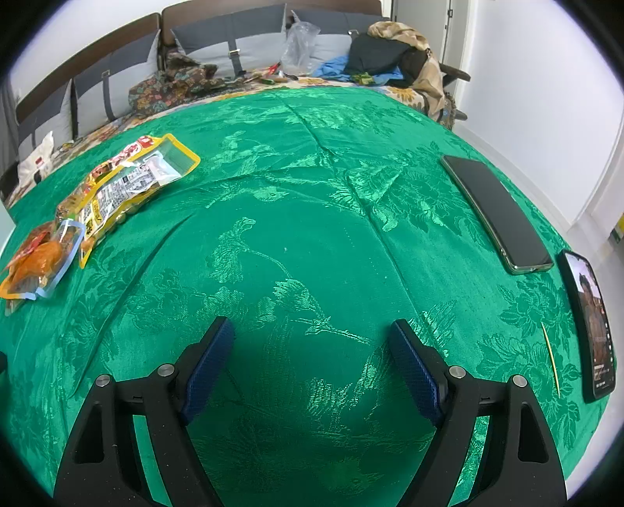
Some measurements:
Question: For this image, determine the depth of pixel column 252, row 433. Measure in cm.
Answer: 9.2 centimetres

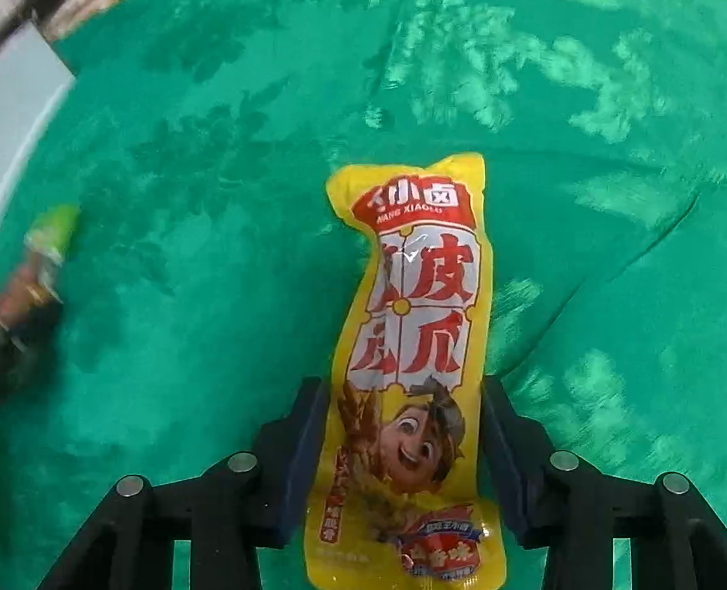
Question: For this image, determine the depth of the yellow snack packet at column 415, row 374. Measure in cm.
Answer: 10.8 centimetres

